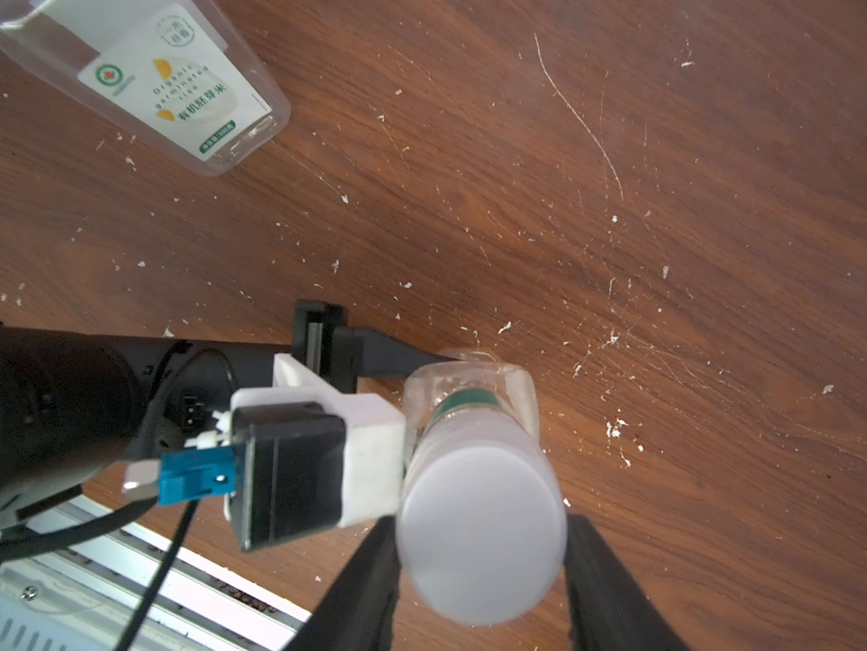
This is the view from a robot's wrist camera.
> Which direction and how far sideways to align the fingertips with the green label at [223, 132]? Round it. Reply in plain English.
It's 17 cm to the left.
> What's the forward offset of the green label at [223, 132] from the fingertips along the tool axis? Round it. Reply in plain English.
It's 21 cm.
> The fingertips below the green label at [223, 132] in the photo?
Yes.
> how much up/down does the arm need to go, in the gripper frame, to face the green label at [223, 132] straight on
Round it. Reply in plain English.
Around 9 cm up, I think.
